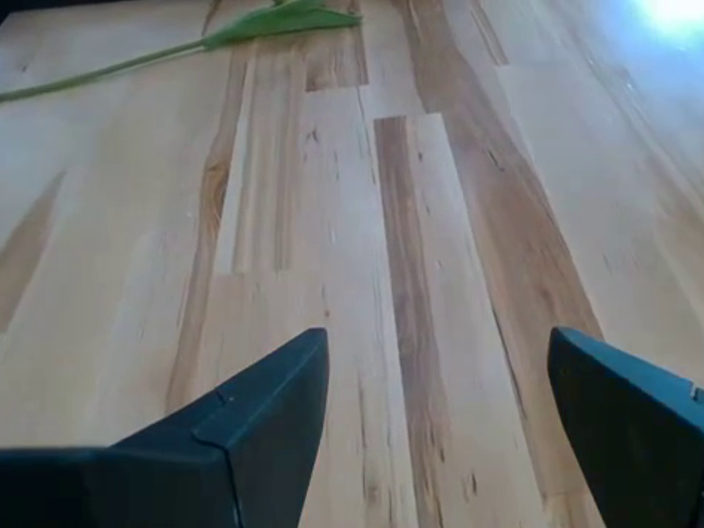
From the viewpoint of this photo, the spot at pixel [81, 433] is 20.4 centimeters away.
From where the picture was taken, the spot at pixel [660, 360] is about 18.7 centimeters away.
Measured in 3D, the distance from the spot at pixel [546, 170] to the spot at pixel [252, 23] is 26.7 centimeters.
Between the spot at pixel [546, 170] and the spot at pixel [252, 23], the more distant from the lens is the spot at pixel [252, 23].
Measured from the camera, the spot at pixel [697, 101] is 28.1 centimeters away.
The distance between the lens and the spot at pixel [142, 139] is 32.4 centimeters.
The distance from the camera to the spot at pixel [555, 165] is 26.3 centimeters.
